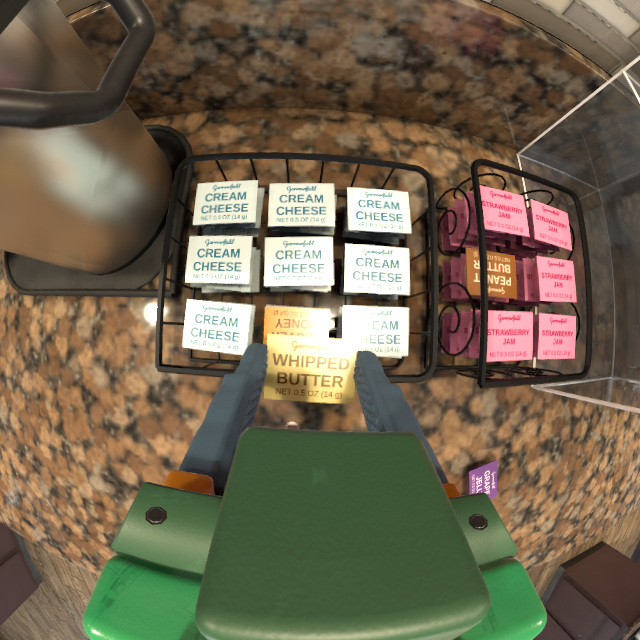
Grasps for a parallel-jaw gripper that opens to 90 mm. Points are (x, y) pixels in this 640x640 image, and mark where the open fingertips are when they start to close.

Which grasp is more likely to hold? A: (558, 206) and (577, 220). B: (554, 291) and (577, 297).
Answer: B

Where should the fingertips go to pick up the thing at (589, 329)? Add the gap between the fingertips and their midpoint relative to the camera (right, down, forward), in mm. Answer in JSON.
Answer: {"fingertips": [[446, 268], [477, 272]], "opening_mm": 27, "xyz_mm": [106, -37, 208]}

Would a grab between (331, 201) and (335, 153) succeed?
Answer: Yes

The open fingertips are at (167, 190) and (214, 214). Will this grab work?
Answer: No

